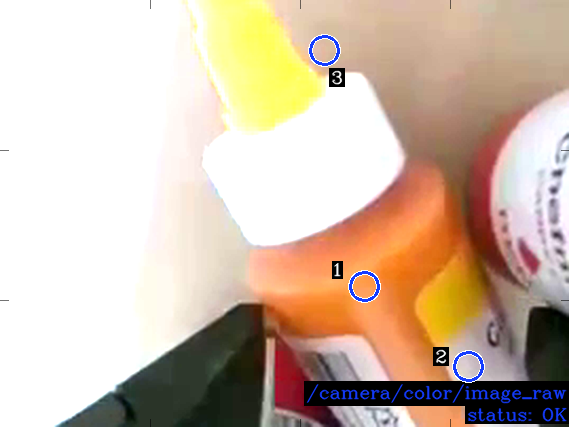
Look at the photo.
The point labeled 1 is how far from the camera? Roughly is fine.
Roughly 90 mm.
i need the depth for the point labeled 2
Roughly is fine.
Roughly 95 mm.
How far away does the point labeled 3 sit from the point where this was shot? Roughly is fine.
Roughly 111 mm.
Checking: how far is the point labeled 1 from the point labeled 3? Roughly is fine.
Roughly 42 mm.
